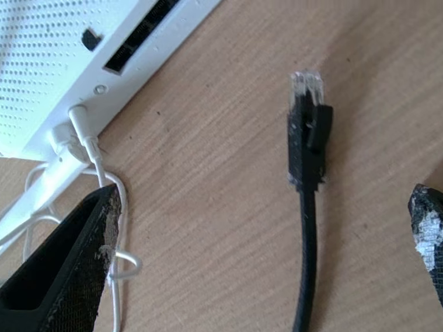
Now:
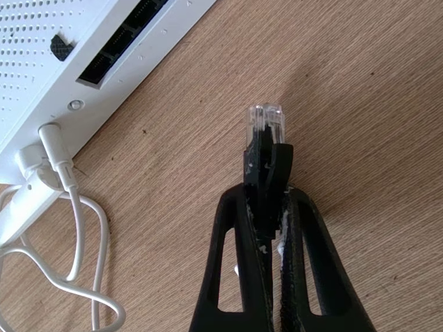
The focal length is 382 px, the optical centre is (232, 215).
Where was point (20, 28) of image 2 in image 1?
[55, 24]
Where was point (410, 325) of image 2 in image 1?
[377, 265]
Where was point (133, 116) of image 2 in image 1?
[149, 100]
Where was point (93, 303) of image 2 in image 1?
[113, 260]
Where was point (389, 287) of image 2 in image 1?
[360, 234]
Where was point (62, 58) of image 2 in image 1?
[91, 49]
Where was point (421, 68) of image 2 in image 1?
[386, 54]
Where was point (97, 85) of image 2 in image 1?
[119, 72]
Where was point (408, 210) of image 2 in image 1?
[375, 170]
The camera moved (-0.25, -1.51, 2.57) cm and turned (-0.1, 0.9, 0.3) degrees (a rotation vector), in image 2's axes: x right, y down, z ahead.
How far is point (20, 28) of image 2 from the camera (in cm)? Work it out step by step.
In image 1: (55, 24)
Lens distortion: small
With the camera's turn undone = (55, 24) rotated by (0.1, -0.9, -0.3) degrees = (46, 23)
Shift in x = 46 - 20 = 26 px
Pixels from centre = 46 - 232 = -186 px
Depth = (focal length * move right - pixels from centre * move ahead) / shift = (382 * (-0.25) - (-186) * 2.57) / 26 = (-95.5 - (-478.02)) / 26 = 382.52 / 26 = 14.7 cm
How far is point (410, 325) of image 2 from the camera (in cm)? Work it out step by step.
In image 1: (377, 265)
Lens distortion: small
With the camera's turn undone = (377, 265) rotated by (0.1, -0.9, -0.3) degrees = (370, 263)
Shift in y = 263 - 325 = -62 px
Pixels from centre = 263 - 215 = 48 px
Depth = (focal length * move down - pixels from centre * move ahead) / shift = (382 * (-1.51) - 48 * 2.57) / (-62) = (-576.82 - 123.36) / (-62) = -700.18 / (-62) = 11.3 cm
